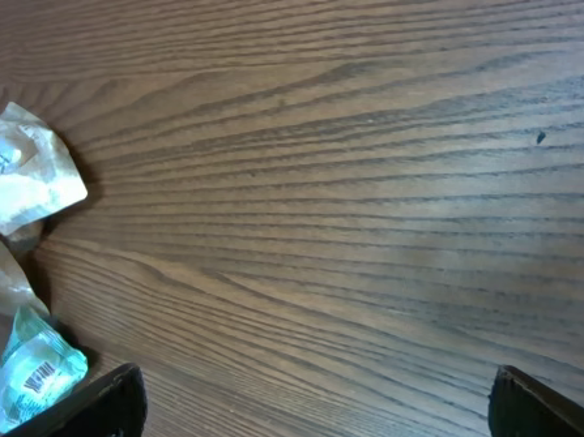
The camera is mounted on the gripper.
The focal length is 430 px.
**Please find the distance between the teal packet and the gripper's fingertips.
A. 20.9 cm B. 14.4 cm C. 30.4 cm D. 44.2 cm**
C

